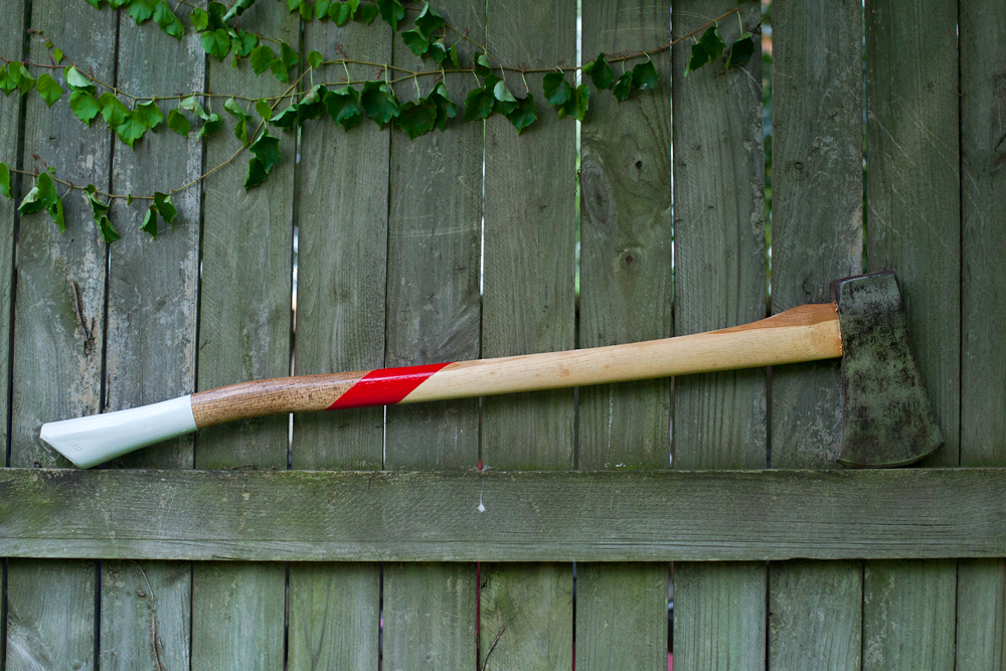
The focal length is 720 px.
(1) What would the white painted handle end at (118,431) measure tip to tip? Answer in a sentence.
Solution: I'd put the white painted handle end at (118,431) at 14.5 cm.
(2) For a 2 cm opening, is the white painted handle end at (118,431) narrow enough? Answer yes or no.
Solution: no
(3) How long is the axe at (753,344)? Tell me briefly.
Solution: Approximately 86.2 cm.
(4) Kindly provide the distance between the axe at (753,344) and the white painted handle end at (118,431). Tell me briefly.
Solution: Around 63.1 cm.
